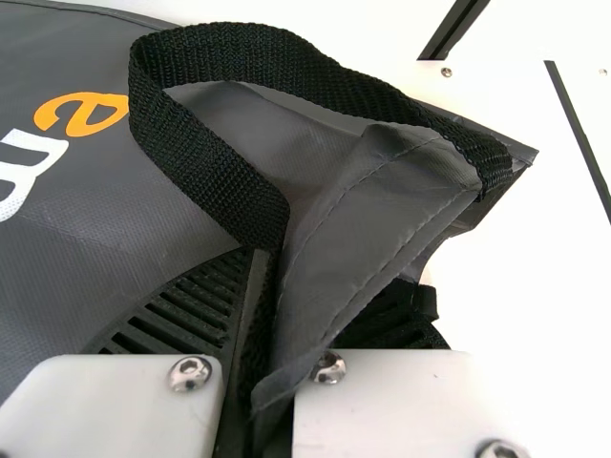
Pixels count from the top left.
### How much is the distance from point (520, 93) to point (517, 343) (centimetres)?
31

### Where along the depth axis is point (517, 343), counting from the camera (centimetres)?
36

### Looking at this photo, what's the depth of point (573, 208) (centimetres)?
43

